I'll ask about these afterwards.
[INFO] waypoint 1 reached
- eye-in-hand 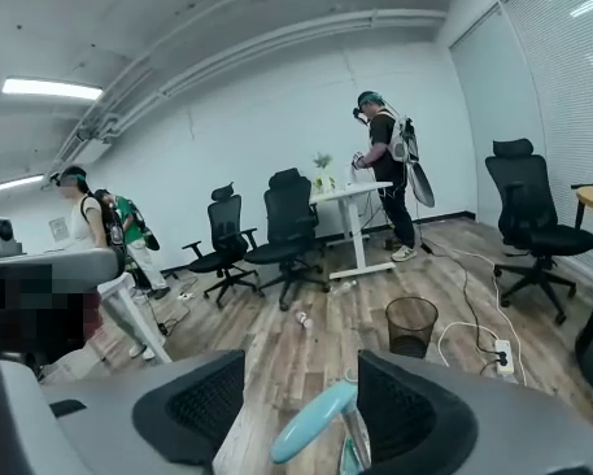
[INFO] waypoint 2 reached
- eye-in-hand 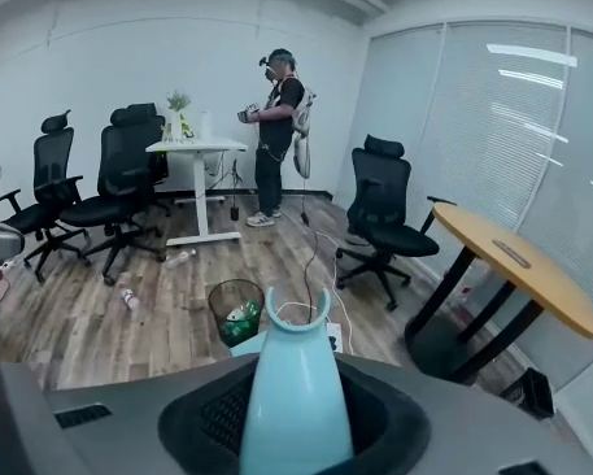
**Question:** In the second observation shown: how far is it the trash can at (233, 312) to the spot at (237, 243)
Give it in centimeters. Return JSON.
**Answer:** {"estimate_cm": 81.2}

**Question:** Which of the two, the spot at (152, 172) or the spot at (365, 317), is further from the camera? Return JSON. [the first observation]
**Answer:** {"estimate": "spot at (152, 172)"}

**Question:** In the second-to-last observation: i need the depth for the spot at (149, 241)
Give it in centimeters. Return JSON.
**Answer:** {"estimate_cm": 234.0}

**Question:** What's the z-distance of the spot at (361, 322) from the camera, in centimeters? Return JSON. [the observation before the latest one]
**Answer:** {"estimate_cm": 114.7}

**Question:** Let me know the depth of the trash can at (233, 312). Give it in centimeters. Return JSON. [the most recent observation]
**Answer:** {"estimate_cm": 88.7}

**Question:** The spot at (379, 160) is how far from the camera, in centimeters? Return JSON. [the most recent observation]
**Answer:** {"estimate_cm": 147.8}

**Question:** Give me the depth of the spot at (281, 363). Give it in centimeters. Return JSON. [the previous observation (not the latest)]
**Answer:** {"estimate_cm": 98.1}

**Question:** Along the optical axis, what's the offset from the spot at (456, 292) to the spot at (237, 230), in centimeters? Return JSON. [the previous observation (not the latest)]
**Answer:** {"estimate_cm": 94.8}

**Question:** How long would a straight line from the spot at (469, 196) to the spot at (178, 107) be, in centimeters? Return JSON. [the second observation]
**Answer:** {"estimate_cm": 225.2}

